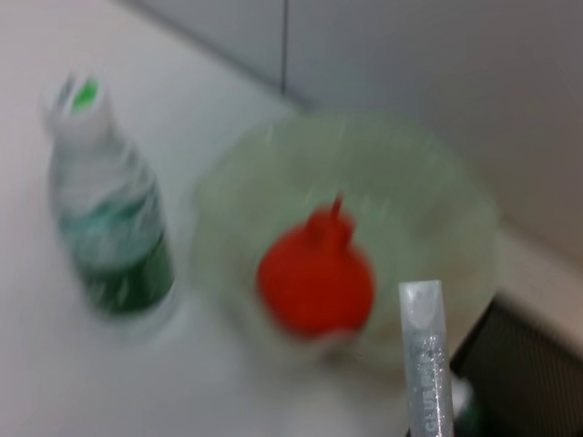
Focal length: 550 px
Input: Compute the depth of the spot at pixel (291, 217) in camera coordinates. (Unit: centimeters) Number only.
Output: 45.1
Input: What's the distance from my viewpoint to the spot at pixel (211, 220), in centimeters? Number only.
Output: 39.7
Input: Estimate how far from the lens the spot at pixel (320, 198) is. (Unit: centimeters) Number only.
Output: 46.5
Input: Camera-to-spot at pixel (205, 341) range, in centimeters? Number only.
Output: 38.3
